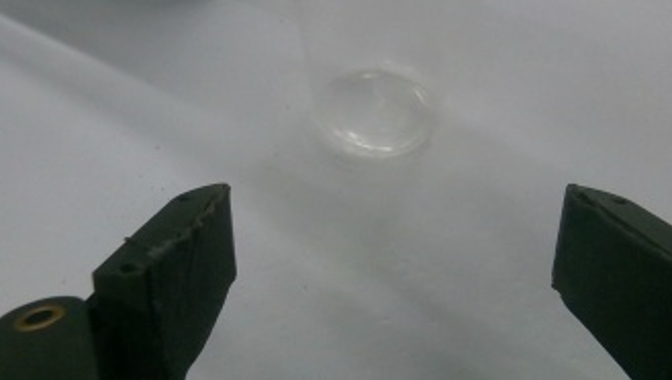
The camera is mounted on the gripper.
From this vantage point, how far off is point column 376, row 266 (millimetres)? 145 millimetres
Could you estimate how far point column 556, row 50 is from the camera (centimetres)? 19.9 centimetres
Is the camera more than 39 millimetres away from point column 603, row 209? yes
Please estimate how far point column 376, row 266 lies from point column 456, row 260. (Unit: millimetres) 26 millimetres
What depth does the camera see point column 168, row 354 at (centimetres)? 6.9 centimetres
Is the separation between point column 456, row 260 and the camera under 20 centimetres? yes
